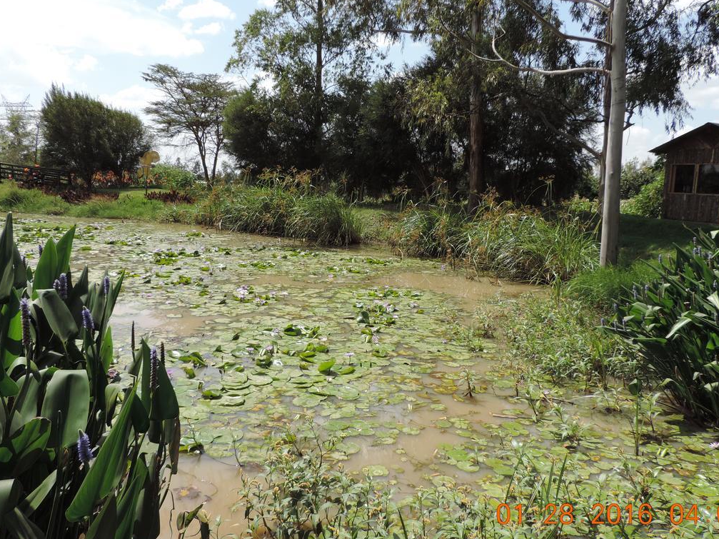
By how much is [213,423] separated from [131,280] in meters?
4.09

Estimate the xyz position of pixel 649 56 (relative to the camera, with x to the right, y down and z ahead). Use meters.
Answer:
(6.87, -5.05, 12.58)

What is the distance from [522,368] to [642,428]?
3.23 feet

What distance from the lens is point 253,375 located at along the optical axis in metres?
3.48

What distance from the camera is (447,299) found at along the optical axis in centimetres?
613

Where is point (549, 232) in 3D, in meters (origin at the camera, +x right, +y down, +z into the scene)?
(2.86, -0.56, 8.03)

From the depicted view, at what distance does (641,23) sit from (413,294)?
1077 centimetres

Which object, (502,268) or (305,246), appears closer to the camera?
(502,268)

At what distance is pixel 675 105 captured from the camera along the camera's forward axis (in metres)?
12.9

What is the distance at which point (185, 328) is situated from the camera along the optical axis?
4.46 meters

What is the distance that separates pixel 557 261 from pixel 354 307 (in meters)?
3.47

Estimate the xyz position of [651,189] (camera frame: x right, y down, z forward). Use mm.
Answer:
(10269, -2819, 18752)

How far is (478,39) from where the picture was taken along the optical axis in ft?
35.8

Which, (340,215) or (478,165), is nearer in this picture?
(340,215)

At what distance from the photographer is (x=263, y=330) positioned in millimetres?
4464

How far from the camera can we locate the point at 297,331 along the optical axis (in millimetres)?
4447

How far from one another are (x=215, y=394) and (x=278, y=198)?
9228mm

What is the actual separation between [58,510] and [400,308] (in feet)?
14.9

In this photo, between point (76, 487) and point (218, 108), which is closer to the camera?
point (76, 487)

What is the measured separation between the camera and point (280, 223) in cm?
1184

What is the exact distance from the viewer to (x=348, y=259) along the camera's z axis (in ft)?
29.1

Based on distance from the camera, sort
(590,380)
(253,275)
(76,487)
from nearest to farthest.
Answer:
1. (76,487)
2. (590,380)
3. (253,275)

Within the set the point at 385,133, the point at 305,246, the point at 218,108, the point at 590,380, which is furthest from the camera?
the point at 218,108
